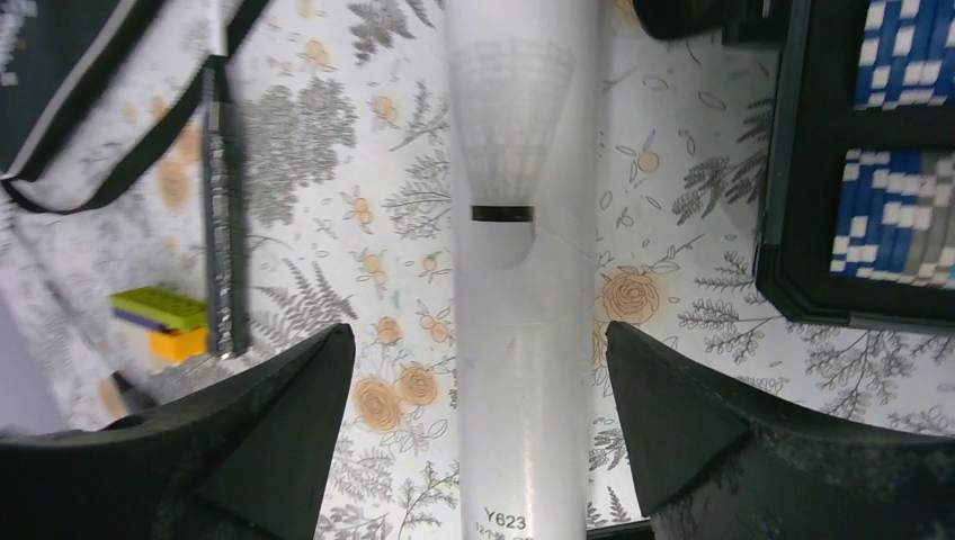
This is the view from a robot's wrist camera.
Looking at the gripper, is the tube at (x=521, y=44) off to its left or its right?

right

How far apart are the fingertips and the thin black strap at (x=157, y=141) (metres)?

approx. 0.355 m

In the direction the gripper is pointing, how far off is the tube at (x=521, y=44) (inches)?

approx. 3.6 in

